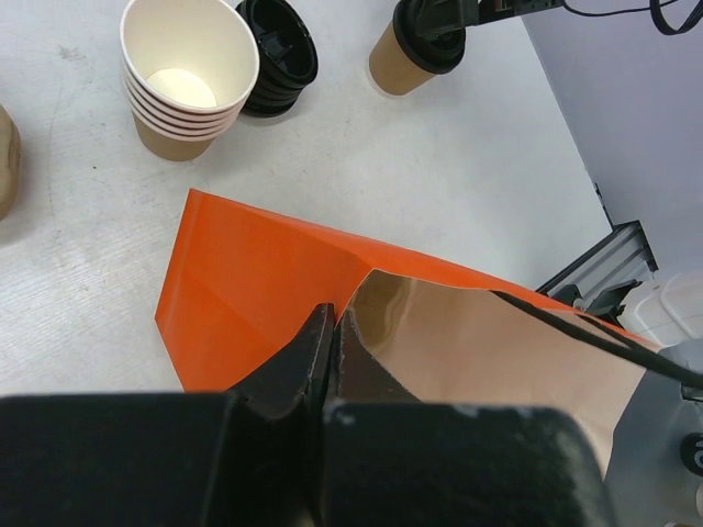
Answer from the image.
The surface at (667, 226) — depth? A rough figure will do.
69 centimetres.

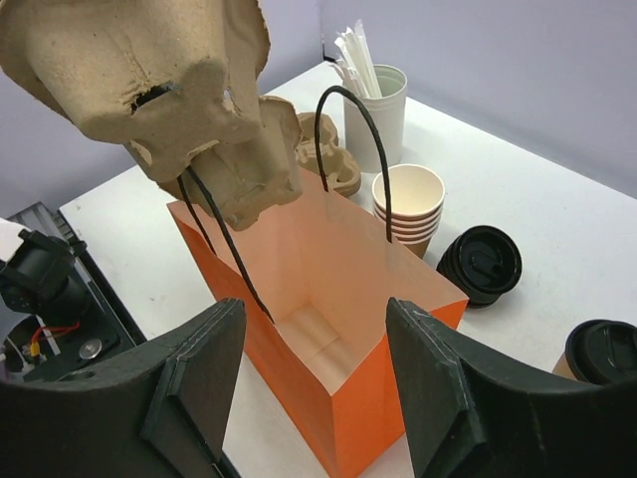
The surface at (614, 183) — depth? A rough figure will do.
67 centimetres.

